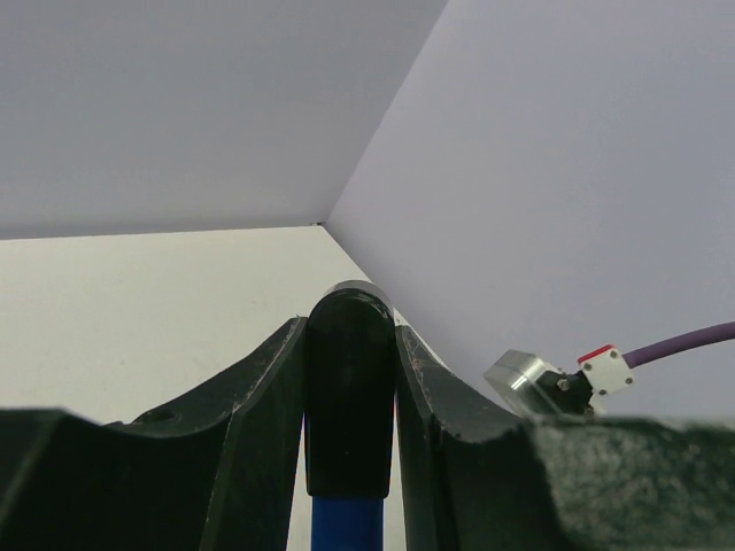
> Which one is less deep in the scene, the spot at (192, 268) or the spot at (23, 122)?
a. the spot at (23, 122)
b. the spot at (192, 268)
a
> Which one is less deep in the scene, the spot at (261, 292) or the spot at (405, 304)?
a. the spot at (405, 304)
b. the spot at (261, 292)
b
> Which one is less deep in the scene, the spot at (418, 377) or the spot at (634, 413)?
a. the spot at (634, 413)
b. the spot at (418, 377)
b
